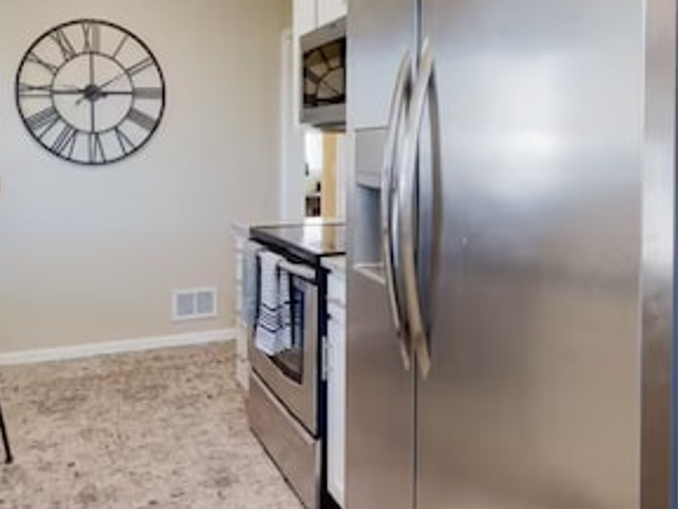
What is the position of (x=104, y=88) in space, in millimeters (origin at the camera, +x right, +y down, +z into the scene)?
(-1470, -1039, 3695)

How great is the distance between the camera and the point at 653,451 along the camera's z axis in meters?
1.06

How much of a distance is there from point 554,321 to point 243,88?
3409 mm

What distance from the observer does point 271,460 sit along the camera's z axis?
2.72m

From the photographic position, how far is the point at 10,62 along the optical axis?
11.2 feet

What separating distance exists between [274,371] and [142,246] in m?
1.77

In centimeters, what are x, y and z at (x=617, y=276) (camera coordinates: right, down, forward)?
(40, 3, 106)

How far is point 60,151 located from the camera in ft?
11.9

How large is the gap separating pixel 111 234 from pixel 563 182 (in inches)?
130

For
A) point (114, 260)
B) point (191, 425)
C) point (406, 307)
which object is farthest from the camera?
point (114, 260)

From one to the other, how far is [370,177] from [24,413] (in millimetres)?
2293

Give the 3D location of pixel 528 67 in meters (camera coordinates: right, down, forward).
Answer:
(0.32, -0.33, 1.16)

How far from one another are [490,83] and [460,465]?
2.47 ft

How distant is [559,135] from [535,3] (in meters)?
0.23

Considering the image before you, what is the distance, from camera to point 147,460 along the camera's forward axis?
264 centimetres

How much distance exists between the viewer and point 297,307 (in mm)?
2372

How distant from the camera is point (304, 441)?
2.37 metres

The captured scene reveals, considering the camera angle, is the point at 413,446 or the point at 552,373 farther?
the point at 413,446

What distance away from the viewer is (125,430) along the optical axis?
289cm

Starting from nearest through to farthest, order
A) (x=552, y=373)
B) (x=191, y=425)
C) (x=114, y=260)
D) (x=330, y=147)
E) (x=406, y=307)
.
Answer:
(x=552, y=373)
(x=406, y=307)
(x=191, y=425)
(x=114, y=260)
(x=330, y=147)

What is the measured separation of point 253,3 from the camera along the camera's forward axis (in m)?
4.14

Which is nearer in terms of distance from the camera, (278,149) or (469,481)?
(469,481)

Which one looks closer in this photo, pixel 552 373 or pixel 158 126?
pixel 552 373
